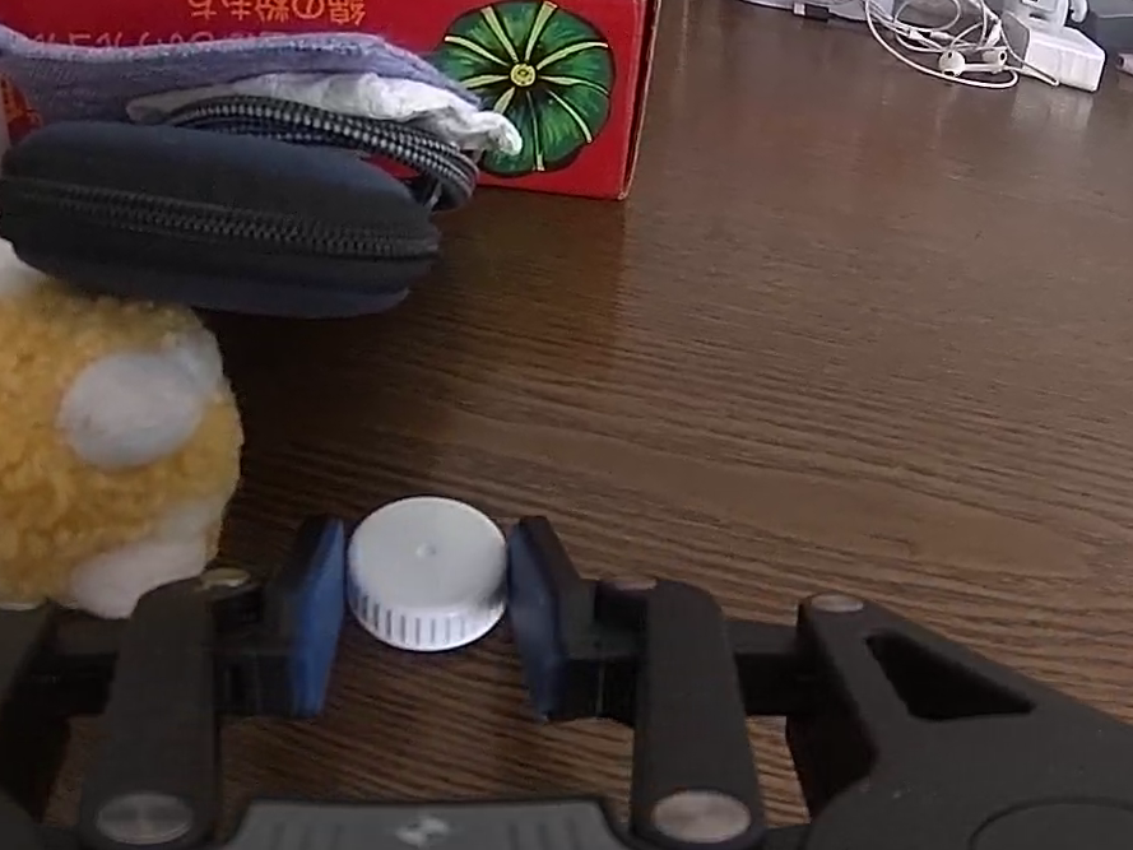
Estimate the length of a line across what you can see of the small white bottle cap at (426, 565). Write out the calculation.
Physical size ≈ 2.5 cm
Opposite edges: (426, 496), (426, 651)
Apparent size = 651 − 496 = 155 px
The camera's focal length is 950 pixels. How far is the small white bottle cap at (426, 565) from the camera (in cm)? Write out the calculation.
Depth = focal length × physical size ÷ apparent size = 950 × 2.5 ÷ 155 = 15.3 cm
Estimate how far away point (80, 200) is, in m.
0.131
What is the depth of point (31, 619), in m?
0.086
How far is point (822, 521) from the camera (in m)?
0.186
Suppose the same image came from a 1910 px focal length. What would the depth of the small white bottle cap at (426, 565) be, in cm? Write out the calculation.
Depth = focal length × physical size ÷ apparent size = 1910 × 2.5 ÷ 155 = 30.8 cm
